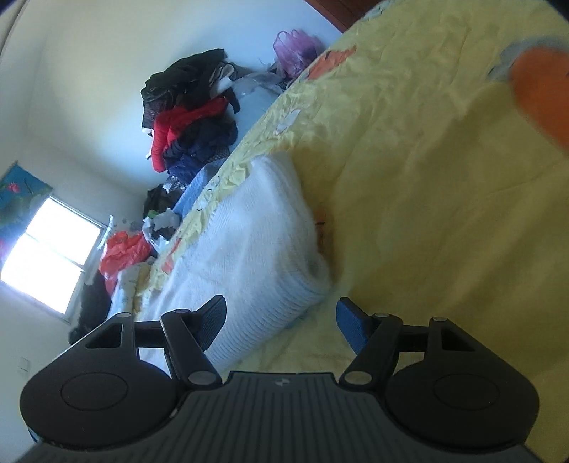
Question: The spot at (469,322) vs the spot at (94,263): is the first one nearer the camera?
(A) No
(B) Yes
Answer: B

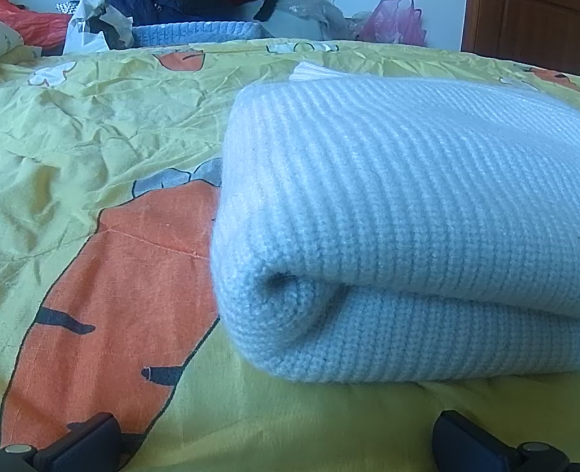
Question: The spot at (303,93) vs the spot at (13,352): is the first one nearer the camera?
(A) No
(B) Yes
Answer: A

